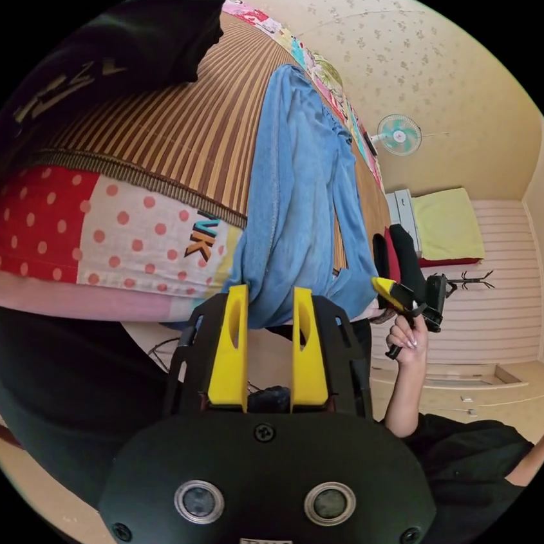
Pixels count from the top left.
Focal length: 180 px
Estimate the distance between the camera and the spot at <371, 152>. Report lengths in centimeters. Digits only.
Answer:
127.5
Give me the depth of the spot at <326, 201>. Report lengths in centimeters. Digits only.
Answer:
33.7
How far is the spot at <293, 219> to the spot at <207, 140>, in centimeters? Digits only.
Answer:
15.7
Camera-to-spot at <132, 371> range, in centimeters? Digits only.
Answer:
14.7
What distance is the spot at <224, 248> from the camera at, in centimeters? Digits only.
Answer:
19.5
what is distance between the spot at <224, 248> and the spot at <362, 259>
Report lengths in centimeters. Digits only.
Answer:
45.2
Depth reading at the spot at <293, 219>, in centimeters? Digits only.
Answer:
26.4
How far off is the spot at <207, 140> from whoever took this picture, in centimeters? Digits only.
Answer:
17.0
